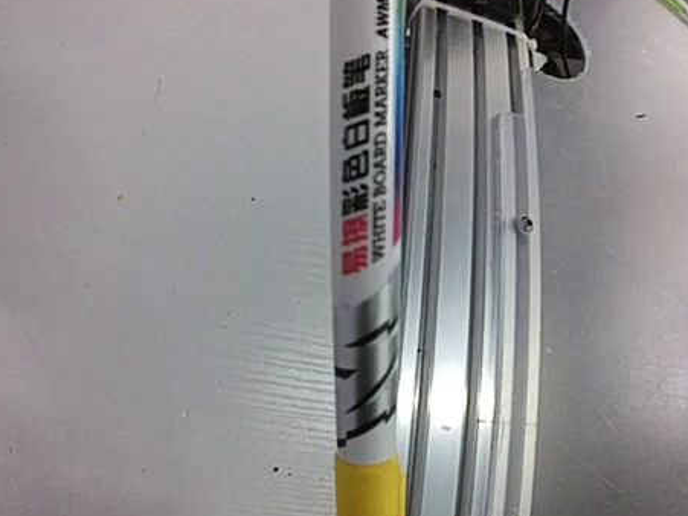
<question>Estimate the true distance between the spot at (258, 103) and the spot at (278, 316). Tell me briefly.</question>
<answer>The distance from the spot at (258, 103) to the spot at (278, 316) is 13.1 centimeters.</answer>
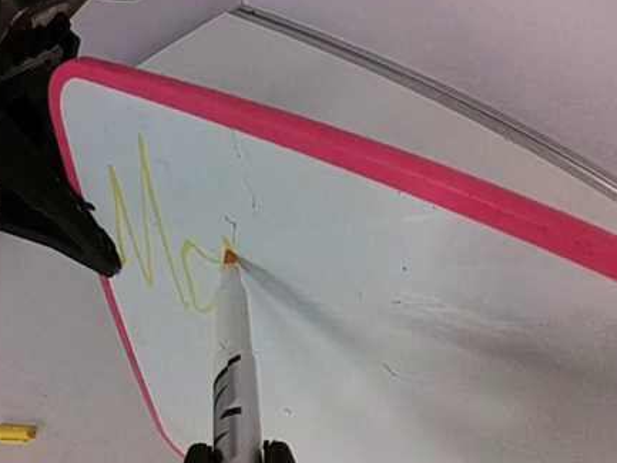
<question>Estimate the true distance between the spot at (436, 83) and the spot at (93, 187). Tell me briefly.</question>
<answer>The distance from the spot at (436, 83) to the spot at (93, 187) is 48.7 centimeters.</answer>
